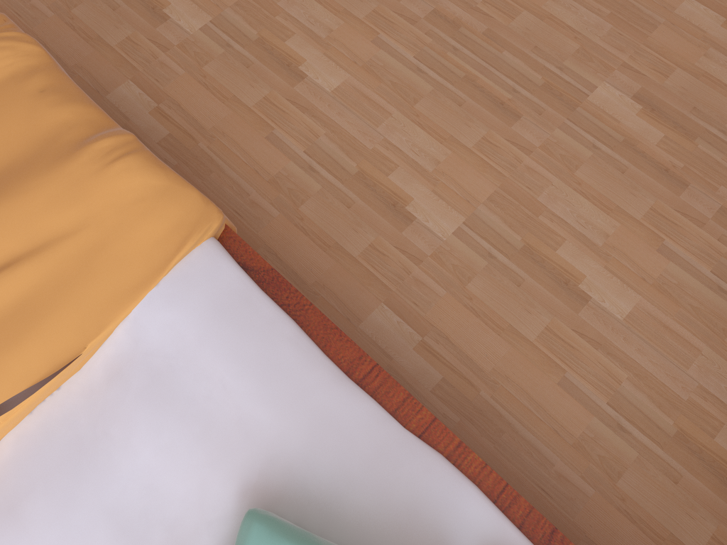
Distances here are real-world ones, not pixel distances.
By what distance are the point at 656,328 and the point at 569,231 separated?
257 mm

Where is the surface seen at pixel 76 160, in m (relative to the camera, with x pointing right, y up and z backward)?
(-0.45, 0.18, -0.98)

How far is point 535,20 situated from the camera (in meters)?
1.55

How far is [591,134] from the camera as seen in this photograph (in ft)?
4.65

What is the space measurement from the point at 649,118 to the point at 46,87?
4.10 ft

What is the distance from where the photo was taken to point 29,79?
1.08 meters

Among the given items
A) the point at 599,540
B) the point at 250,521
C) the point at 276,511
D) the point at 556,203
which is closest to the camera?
the point at 250,521

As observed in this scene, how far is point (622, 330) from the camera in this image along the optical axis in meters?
1.24

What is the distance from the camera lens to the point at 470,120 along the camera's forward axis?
1.43m

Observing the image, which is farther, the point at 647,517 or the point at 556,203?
the point at 556,203

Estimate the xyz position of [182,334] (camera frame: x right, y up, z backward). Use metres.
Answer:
(-0.26, -0.09, -0.90)

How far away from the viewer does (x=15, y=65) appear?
3.60 feet

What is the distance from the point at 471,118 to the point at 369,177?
280 mm

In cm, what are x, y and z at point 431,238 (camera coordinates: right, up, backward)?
(14, 7, -131)

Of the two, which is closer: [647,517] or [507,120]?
[647,517]

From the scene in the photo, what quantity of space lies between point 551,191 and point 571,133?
0.16m

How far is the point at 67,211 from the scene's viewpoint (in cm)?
95

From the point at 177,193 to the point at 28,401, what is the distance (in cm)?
36

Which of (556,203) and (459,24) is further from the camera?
(459,24)

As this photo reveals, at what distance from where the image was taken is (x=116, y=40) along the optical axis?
153cm

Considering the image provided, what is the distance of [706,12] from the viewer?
1562 mm

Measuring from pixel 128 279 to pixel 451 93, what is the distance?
878 millimetres

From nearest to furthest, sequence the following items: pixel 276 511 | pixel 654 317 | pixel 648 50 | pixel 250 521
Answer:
pixel 250 521, pixel 276 511, pixel 654 317, pixel 648 50
